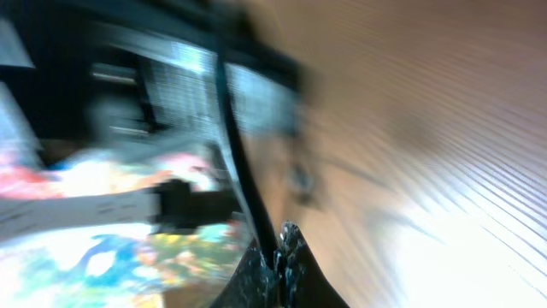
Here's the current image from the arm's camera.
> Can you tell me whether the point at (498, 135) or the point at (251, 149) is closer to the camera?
the point at (498, 135)
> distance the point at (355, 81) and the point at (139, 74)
9.2 in
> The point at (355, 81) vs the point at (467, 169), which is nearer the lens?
the point at (467, 169)
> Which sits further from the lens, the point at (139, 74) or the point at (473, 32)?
the point at (473, 32)
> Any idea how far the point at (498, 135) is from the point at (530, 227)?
2.3 in
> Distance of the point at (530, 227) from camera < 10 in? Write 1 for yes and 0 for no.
1
